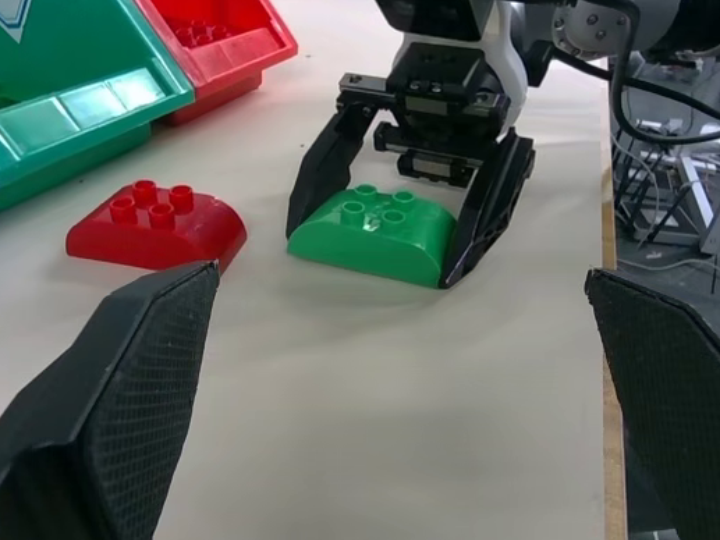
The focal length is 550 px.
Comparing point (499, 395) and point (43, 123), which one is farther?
point (43, 123)

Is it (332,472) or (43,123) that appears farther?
(43,123)

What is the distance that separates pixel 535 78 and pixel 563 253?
0.09 m

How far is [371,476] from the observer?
0.457 ft

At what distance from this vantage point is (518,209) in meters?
0.26

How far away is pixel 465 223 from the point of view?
0.688 feet

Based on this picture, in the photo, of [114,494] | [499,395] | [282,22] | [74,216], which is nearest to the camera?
[114,494]

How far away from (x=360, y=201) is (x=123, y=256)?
95 mm

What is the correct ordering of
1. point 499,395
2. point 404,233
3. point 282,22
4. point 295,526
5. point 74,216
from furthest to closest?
1. point 282,22
2. point 74,216
3. point 404,233
4. point 499,395
5. point 295,526

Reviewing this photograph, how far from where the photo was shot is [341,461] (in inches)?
5.62

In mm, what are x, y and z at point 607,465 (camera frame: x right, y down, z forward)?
(66, 52, 145)

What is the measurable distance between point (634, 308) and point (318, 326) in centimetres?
12.0

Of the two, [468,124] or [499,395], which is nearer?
[499,395]

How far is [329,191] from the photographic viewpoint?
241 mm

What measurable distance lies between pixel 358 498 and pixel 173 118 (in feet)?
0.88

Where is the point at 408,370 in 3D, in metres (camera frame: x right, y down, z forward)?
(0.015, 0.031, 0.172)

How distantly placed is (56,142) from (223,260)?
0.300 ft

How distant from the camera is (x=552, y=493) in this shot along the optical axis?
0.14 m

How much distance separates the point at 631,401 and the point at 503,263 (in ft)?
0.47

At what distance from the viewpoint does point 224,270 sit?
21.3 cm

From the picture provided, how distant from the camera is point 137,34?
0.923 ft

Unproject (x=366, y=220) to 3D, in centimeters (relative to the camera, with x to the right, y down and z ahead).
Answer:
(0.3, -1.9, 21.4)

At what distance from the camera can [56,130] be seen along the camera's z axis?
0.758 ft
